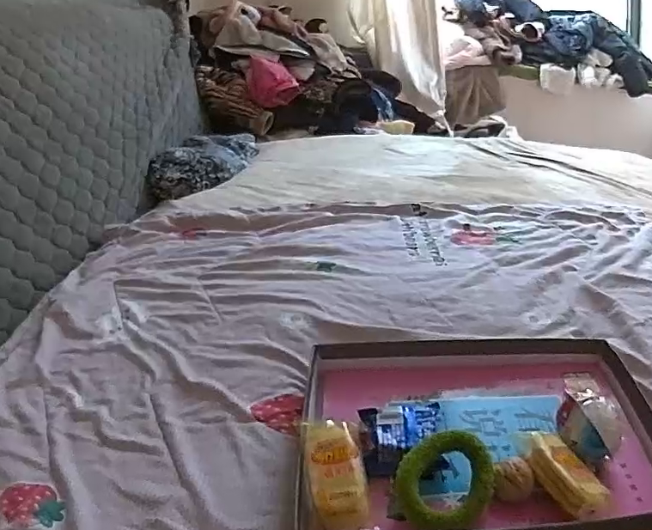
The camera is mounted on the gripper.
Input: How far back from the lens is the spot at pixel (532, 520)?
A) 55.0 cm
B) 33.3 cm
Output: B
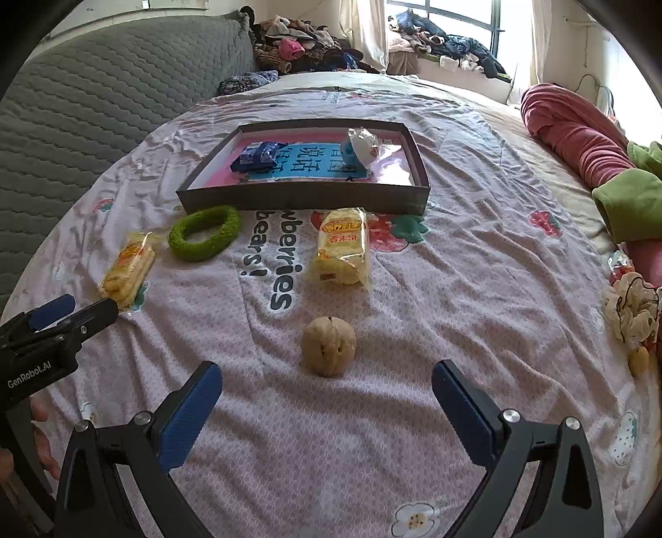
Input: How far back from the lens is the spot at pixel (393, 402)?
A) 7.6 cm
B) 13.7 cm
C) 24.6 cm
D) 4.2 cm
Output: B
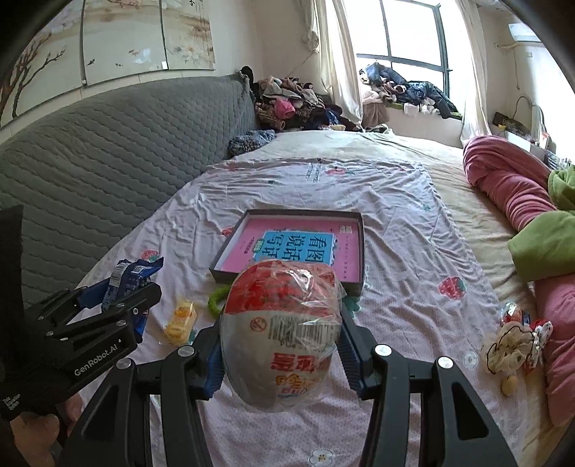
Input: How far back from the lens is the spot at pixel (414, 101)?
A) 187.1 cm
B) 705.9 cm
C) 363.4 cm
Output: A
